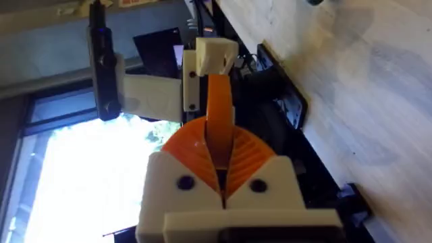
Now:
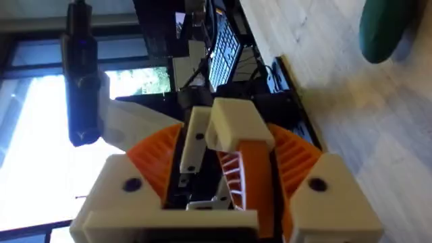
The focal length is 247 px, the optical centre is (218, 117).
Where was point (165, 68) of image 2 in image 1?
hidden
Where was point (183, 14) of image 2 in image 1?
[181, 46]
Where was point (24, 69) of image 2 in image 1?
[42, 123]
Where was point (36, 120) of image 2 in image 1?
[56, 169]
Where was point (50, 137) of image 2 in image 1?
[71, 183]
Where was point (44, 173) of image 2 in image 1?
[68, 219]
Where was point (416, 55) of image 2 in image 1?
out of view
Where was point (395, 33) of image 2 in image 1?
out of view
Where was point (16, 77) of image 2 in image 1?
[35, 132]
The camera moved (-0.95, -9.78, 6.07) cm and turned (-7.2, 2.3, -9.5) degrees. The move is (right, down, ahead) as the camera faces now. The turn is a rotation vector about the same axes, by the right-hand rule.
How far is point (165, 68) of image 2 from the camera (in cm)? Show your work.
In image 1: hidden, so can't triangulate
Estimated depth ≈ 297.1 cm
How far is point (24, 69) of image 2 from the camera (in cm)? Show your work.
In image 1: (42, 123)
Lens distortion: small
Without the rotation = (42, 123) rotated by (7.2, -2.3, 9.5) degrees = (28, 60)
Shift in y = 60 − 69 = -9 px, too small to triangulate
Estimated depth ≈ 248.4 cm
